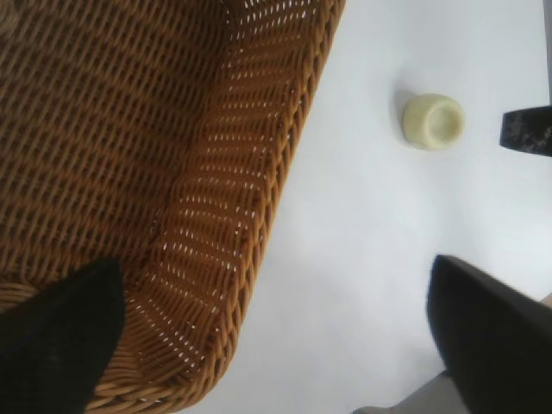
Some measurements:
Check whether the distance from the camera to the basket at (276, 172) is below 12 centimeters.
No.
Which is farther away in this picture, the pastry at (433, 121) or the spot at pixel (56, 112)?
The pastry at (433, 121) is the more distant one.
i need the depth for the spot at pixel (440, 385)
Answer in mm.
It's 509 millimeters away.
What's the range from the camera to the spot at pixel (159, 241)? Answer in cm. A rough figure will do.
About 29 centimeters.
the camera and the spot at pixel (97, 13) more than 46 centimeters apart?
No.
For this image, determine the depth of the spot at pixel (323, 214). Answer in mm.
Looks like 402 millimeters.
